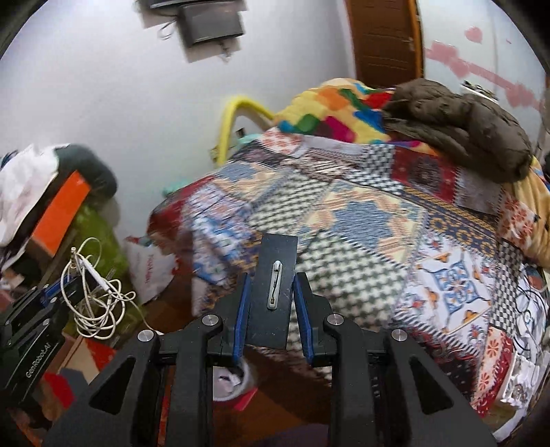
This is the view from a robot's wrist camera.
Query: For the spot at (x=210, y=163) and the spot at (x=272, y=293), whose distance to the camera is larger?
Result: The spot at (x=210, y=163)
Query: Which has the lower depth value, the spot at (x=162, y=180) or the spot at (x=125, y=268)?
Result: The spot at (x=125, y=268)
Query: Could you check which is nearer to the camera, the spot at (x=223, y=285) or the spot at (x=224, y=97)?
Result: The spot at (x=223, y=285)
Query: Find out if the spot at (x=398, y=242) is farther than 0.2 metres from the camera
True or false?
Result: True
